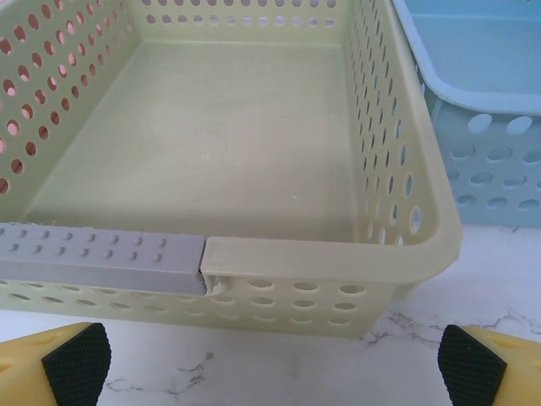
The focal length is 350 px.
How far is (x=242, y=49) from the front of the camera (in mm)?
320

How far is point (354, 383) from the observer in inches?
5.55

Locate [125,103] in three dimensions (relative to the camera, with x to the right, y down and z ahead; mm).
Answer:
(-112, -77, 270)

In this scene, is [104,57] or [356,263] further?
[104,57]

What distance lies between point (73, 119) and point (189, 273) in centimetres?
20.7

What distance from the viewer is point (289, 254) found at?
9.0cm

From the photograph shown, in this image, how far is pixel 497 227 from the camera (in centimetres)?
18.9

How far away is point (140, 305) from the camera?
0.465ft

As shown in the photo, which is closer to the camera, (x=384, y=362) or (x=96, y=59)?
(x=384, y=362)

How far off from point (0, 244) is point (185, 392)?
88 millimetres

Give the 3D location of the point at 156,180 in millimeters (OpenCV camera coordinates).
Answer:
(-70, -14, 216)

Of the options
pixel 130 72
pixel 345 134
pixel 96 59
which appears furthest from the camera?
pixel 130 72

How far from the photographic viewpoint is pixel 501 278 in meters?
0.169

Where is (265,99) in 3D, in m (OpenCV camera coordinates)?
(-0.004, -0.079, 0.268)

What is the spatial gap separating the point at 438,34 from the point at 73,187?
0.348m

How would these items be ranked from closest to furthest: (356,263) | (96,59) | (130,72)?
(356,263) < (96,59) < (130,72)

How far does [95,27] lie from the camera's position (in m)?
0.267

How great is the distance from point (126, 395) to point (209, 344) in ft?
0.124

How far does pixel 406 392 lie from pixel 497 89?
24.9 cm

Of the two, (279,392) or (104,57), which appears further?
(104,57)

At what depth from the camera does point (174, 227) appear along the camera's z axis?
0.637 ft

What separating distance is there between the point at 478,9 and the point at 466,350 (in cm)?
39.0

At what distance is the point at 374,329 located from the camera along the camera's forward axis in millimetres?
155
